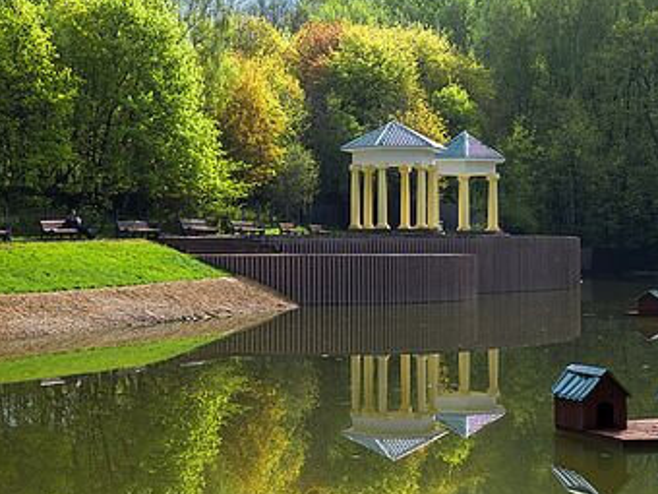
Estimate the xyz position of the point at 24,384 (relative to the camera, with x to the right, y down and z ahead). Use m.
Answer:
(-5.53, 2.51, 22.18)

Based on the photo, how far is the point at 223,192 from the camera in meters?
54.0

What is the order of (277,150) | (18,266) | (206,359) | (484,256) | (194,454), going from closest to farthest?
(194,454), (206,359), (18,266), (484,256), (277,150)

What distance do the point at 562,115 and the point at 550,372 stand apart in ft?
175

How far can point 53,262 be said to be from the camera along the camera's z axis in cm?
3621

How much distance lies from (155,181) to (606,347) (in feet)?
80.3

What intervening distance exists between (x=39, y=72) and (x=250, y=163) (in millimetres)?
15270

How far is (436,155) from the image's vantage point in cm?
5292

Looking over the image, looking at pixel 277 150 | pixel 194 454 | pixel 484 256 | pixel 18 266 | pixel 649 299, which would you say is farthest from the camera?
pixel 277 150

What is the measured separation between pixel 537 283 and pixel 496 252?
11.3ft

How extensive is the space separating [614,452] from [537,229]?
59.7 metres

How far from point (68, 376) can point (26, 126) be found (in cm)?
2719

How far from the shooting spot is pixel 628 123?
2986 inches

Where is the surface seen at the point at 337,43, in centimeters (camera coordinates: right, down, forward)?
(50, -1231, 7542)

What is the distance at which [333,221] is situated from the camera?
71845 mm

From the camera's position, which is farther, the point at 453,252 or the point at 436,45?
the point at 436,45

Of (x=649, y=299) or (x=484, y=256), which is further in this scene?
(x=484, y=256)

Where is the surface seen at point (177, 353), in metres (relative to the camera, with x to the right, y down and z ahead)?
(-3.41, 2.40, 27.77)

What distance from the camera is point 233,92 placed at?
60286 millimetres

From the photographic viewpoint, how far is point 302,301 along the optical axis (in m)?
41.9

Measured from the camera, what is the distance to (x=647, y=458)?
16662 mm

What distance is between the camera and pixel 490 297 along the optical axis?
4894cm

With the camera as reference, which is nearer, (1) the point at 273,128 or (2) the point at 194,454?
(2) the point at 194,454
